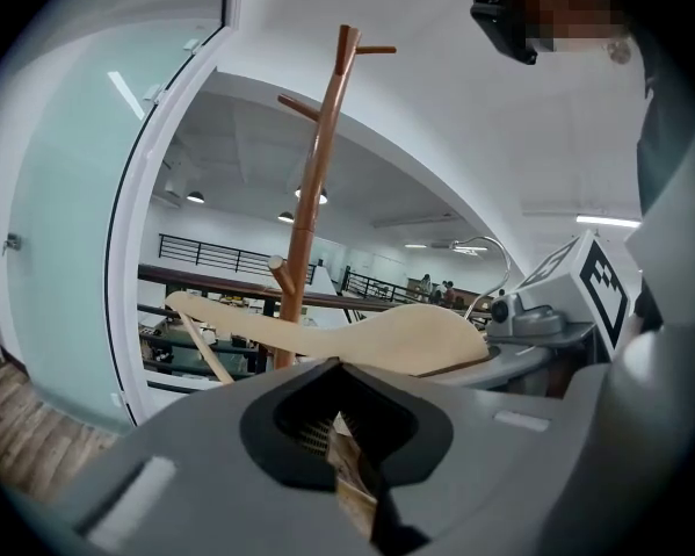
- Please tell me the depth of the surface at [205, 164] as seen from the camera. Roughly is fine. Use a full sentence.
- The camera sees the surface at [205, 164] at a depth of 3.6 meters.
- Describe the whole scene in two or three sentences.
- A wide-angle view from a grey gripper shows a wooden coat rack with a pale wooden hanger in front of it. Behind them is a bright, white-walled indoor space with railings, hanging lamps and a few people in the distance. A glass door stands on the left, and a white block with black marker patterns is on the right.
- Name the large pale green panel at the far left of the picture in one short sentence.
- It is a frosted glass door.
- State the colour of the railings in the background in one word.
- Black
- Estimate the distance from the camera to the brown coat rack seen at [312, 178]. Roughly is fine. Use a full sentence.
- Seen from the camera, the brown coat rack seen at [312, 178] lies at a depth of 0.2 meters.
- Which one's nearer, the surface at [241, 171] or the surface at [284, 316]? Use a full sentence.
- Of the surface at [241, 171] and the surface at [284, 316], the shallower in depth is the surface at [284, 316].
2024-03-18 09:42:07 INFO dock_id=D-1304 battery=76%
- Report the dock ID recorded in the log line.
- The dock ID is D-1304.
